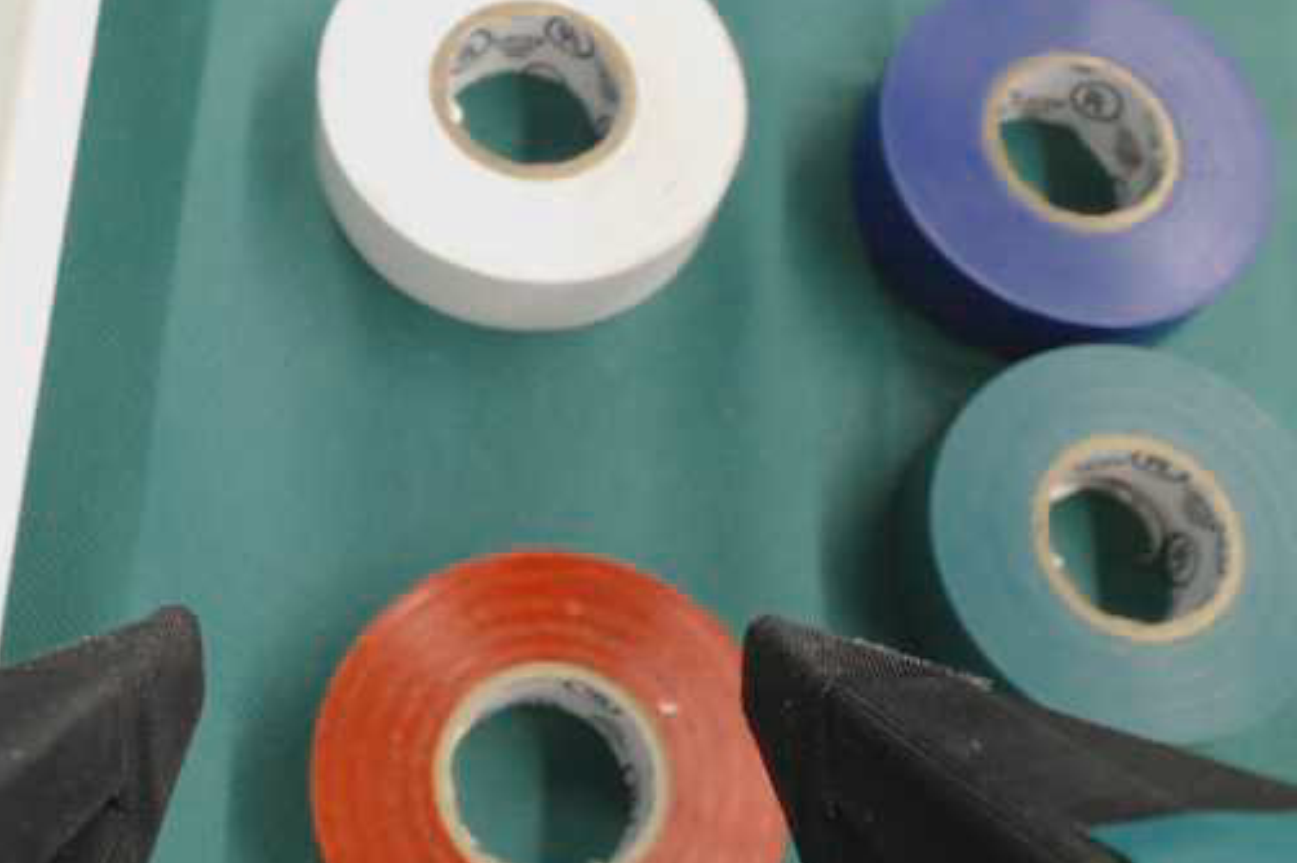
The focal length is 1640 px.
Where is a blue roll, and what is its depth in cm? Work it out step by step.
Location: (1019, 272)
Edge pixels: (856, 164), (1275, 164)
Size in pixels = 1275 − 856 = 419 px
Actual size ≈ 7.5 cm
Distance from the camera = focal length × actual size ÷ size in pixels = 1640 × 7.5 ÷ 419 = 29.4 cm
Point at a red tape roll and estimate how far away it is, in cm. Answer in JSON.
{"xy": [582, 634], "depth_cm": 25.6}
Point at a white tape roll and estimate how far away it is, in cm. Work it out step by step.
Location: (525, 246)
Edge pixels: (321, 152), (742, 152)
Size in pixels = 742 − 321 = 421 px
Actual size ≈ 7.2 cm
Distance from the camera = focal length × actual size ÷ size in pixels = 1640 × 7.2 ÷ 421 = 28.0 cm
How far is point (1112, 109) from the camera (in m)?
0.300
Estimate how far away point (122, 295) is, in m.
0.284
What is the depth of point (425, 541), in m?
0.277
